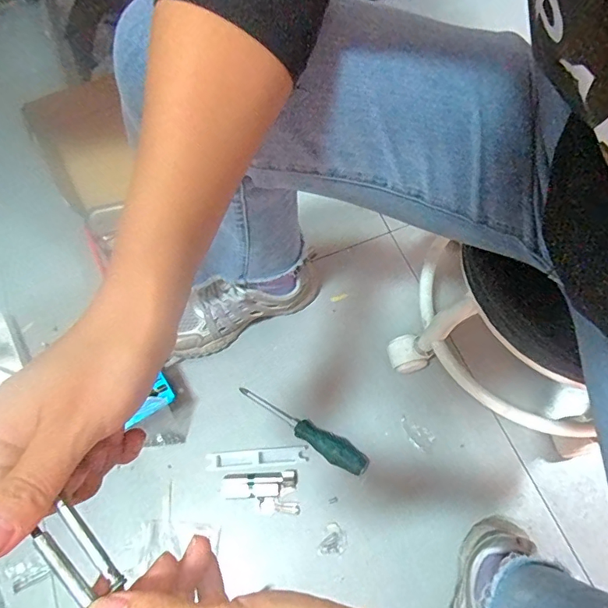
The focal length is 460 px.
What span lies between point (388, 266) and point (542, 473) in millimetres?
346

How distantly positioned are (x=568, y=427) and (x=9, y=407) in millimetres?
555

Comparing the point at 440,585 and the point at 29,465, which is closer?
the point at 29,465

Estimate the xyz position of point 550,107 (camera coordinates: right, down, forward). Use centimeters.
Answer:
(18.9, -15.0, 35.2)

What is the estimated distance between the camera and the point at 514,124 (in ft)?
1.141

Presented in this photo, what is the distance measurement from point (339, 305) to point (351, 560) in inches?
13.27

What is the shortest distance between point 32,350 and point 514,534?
0.668 m

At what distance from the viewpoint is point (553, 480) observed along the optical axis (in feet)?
1.915

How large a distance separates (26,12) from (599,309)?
120.6cm

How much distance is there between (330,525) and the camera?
1.870ft

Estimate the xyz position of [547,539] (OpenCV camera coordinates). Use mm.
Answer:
(296, 286, 558)

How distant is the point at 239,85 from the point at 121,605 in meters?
0.227

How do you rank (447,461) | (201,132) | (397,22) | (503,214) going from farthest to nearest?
1. (447,461)
2. (503,214)
3. (397,22)
4. (201,132)

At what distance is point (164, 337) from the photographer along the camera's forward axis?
201 mm

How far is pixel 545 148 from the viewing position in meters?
0.358

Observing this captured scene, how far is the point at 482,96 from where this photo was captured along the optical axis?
33.7 cm

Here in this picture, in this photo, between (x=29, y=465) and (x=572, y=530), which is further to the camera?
(x=572, y=530)

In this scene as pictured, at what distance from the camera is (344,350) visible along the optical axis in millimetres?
663

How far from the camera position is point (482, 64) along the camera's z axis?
1.116 ft

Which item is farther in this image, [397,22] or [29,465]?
[397,22]

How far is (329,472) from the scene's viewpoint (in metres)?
0.592

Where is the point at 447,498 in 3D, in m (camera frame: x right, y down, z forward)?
(0.183, 0.247, 0.584)

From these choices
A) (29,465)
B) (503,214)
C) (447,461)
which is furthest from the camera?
(447,461)
